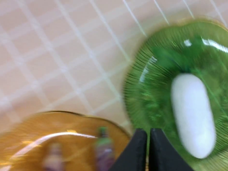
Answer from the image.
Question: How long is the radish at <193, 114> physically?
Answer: around 12.0 cm

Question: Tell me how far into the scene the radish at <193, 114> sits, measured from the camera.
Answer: It's 28.8 cm away.

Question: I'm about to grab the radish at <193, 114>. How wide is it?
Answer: Somewhere near 5.1 cm.

